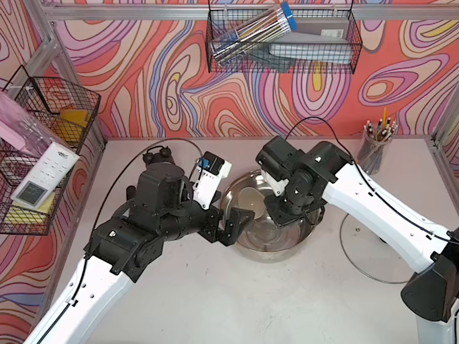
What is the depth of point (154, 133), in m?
1.25
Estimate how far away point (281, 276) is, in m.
0.91
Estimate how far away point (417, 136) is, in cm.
126.8
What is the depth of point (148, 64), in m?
1.05
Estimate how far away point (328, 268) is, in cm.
93.0
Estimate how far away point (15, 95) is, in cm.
78.3
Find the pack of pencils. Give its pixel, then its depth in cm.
(265, 28), 79.8 cm
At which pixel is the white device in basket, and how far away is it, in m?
(42, 182), 0.702 m
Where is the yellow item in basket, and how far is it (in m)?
(71, 123), 0.789 m
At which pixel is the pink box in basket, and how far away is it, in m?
(13, 121), 0.732 m
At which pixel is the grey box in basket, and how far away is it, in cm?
(315, 39), 89.4 cm
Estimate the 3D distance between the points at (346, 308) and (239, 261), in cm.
29.0
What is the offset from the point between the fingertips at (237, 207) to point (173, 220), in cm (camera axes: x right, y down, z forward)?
-9.6, 0.7, -13.7
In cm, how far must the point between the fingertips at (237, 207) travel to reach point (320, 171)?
21.8
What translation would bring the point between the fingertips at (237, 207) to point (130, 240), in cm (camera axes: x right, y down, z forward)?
-13.5, 2.2, -22.2
